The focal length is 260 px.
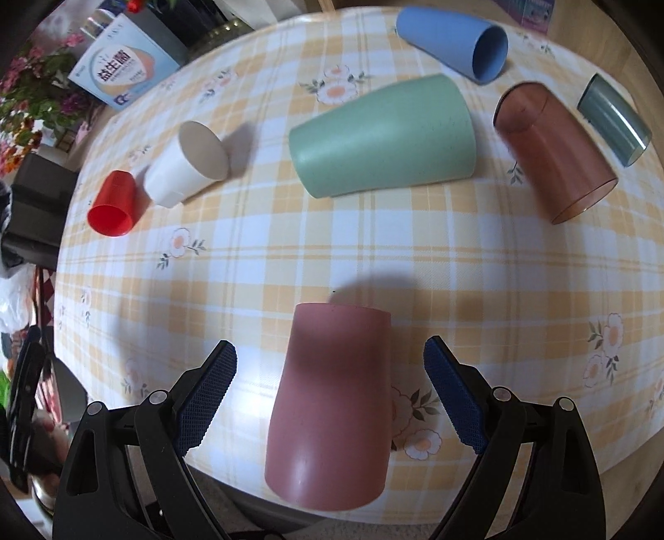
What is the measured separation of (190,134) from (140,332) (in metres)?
0.204

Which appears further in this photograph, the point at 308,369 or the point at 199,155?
the point at 199,155

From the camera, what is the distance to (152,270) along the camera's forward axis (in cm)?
22.3

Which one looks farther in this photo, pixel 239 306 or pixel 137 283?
pixel 137 283

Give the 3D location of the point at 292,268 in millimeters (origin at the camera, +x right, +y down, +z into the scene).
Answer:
(-25, -6, 182)

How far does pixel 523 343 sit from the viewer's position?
5.26 inches

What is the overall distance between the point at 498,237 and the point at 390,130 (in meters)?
0.103

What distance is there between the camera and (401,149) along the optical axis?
12.2 centimetres

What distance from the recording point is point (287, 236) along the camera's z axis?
0.187 meters

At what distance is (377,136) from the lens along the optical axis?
12.1 centimetres

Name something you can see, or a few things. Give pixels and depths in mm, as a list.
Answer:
- pink cup (332, 402): 101 mm

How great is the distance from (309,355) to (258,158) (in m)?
0.178

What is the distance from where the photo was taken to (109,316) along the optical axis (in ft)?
0.790

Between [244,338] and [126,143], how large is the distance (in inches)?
16.66

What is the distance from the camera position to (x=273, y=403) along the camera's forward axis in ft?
0.563

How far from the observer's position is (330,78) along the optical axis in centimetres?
20.4

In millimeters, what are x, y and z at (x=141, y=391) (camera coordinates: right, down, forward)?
(-208, 128, 210)

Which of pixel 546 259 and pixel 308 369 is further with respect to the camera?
pixel 546 259
